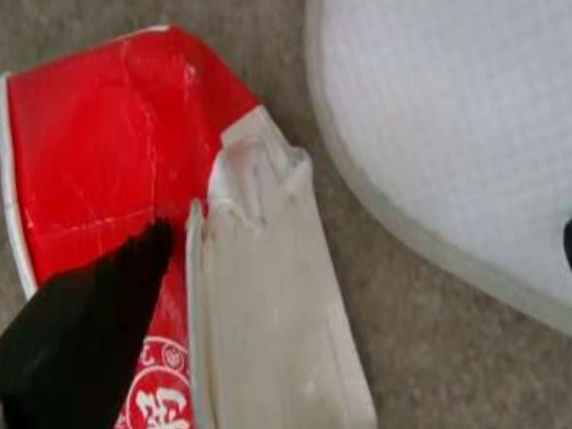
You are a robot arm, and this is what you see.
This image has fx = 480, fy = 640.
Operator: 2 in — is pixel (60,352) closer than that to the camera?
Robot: No
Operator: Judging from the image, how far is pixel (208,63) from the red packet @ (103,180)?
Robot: 1.5 in
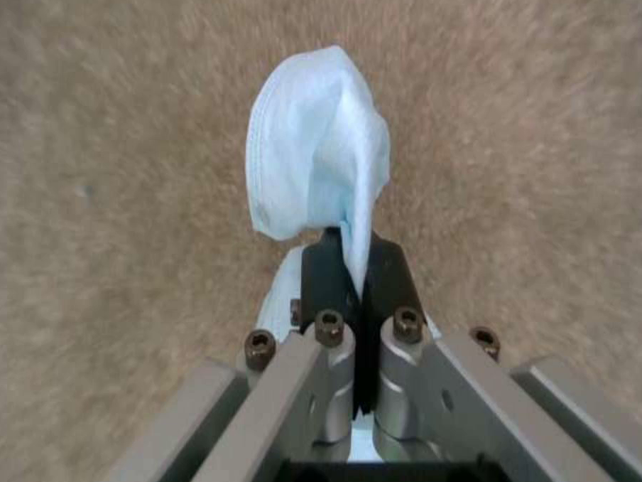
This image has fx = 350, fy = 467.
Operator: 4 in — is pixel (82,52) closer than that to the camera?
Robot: No
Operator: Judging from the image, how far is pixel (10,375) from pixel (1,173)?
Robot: 3.4 in
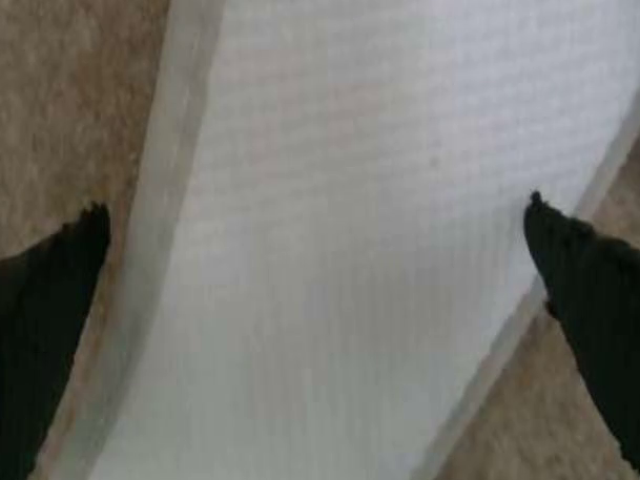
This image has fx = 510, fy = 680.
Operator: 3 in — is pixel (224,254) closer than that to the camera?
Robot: No
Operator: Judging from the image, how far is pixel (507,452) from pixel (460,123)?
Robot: 2.9 in
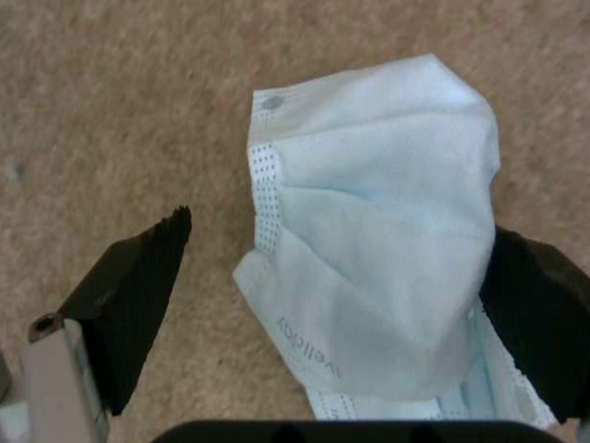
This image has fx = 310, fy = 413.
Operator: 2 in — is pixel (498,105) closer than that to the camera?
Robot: No
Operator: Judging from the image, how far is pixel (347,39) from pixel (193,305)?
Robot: 4.1 in
